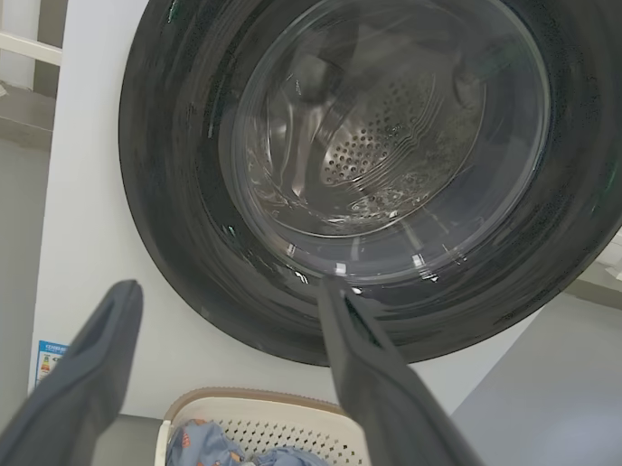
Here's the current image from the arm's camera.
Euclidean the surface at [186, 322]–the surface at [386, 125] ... 30.8 centimetres
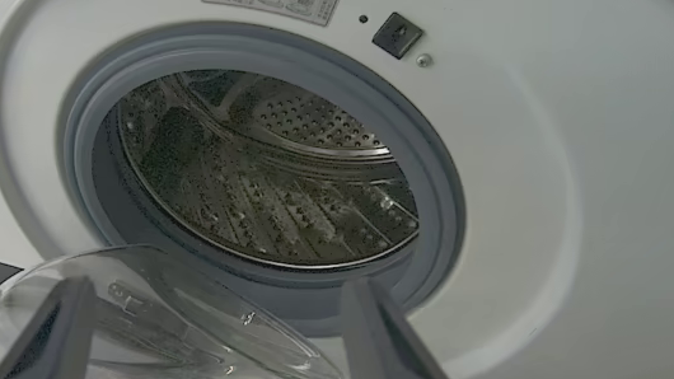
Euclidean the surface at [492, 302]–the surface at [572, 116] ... 19.9 centimetres
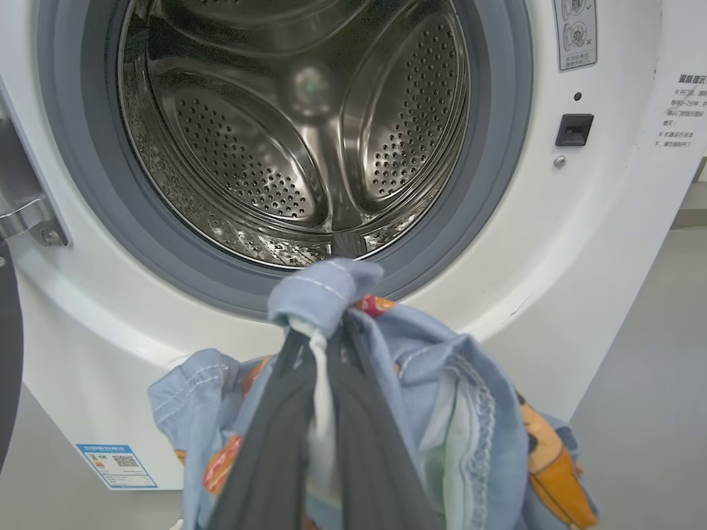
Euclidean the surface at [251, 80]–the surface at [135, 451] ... 51.0 centimetres
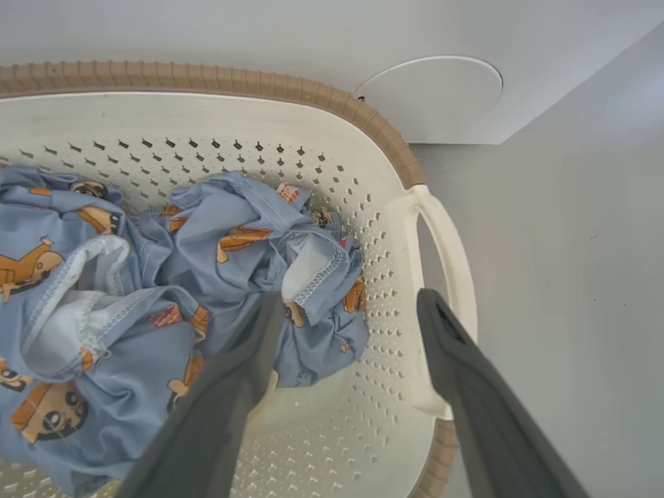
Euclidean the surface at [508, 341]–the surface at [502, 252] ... 8.3 centimetres
